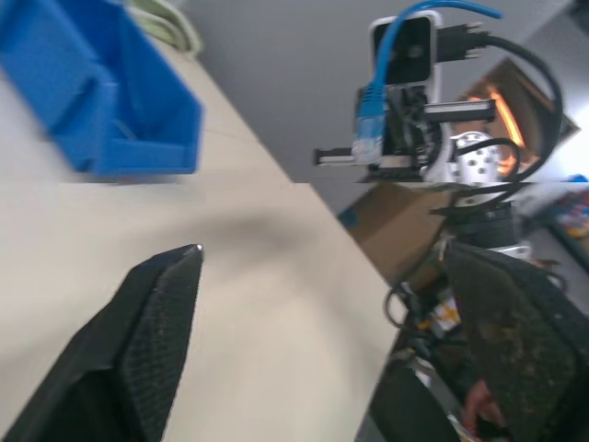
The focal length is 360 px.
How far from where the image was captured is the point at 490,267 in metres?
0.080

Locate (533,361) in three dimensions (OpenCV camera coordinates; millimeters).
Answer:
(43, 25, 65)

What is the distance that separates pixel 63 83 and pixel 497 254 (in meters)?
0.291

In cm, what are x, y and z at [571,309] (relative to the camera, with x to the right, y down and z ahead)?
(4.9, 1.5, 6.3)

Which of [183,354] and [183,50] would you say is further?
[183,50]

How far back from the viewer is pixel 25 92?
0.273 meters

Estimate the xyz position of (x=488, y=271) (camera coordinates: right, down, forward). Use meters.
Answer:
(0.044, 0.011, 0.081)

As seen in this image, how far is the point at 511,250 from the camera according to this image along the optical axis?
0.328m

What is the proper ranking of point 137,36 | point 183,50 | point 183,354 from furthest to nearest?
point 183,50 → point 137,36 → point 183,354

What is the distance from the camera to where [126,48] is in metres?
0.357

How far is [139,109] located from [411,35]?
10.45 inches

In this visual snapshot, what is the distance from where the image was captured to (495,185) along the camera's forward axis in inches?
12.65

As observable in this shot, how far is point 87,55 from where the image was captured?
241 mm

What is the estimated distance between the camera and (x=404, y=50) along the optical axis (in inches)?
9.80

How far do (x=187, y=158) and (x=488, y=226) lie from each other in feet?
0.954

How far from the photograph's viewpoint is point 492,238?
13.27 inches

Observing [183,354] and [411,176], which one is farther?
[411,176]

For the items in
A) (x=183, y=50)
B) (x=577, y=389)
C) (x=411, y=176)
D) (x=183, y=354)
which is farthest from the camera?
(x=183, y=50)

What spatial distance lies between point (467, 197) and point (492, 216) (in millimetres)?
30

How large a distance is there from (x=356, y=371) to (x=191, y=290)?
0.347 metres

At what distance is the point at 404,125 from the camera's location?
0.244 metres
